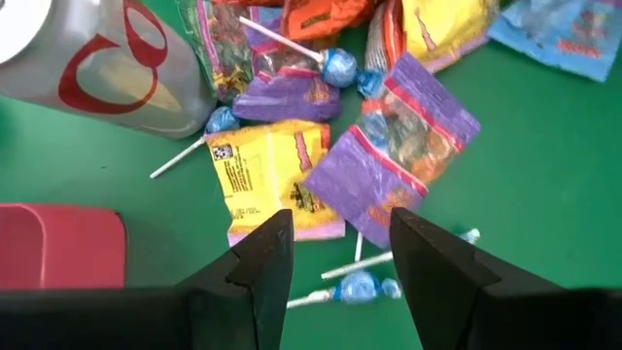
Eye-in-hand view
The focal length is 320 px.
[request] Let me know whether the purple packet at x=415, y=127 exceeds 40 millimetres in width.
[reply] yep
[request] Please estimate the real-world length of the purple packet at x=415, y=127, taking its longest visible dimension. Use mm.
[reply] Taking its longest dimension, the purple packet at x=415, y=127 measures about 95 millimetres.
